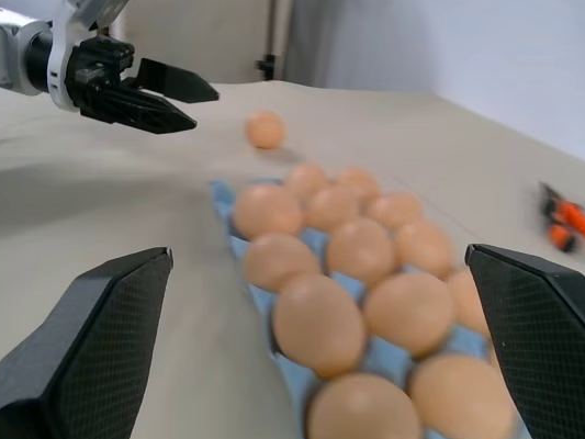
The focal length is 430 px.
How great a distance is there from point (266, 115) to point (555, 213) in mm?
318

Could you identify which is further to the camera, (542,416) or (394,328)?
(394,328)

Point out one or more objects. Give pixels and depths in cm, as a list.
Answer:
- carton (224, 199): 32.3 cm
- loose egg (266, 131): 47.5 cm

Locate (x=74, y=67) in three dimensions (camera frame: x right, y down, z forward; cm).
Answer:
(-16.3, -11.3, 32.7)

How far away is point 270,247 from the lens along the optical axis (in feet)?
0.79

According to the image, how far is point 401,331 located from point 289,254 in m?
0.07

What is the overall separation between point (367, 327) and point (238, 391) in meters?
0.07

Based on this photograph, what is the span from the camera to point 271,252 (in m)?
0.24

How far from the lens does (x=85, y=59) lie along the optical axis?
1.080 ft

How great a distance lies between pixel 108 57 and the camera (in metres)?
0.34

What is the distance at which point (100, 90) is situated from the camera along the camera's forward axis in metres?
0.33

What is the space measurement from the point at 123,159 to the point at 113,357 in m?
0.38

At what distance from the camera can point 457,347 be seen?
0.21 metres

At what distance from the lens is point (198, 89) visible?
1.317 feet

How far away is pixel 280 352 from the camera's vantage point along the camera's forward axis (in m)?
0.21

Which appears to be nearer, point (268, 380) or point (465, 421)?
point (465, 421)

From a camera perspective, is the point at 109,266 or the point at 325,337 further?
the point at 325,337

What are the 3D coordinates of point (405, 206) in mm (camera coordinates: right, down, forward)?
(82, -9, 317)
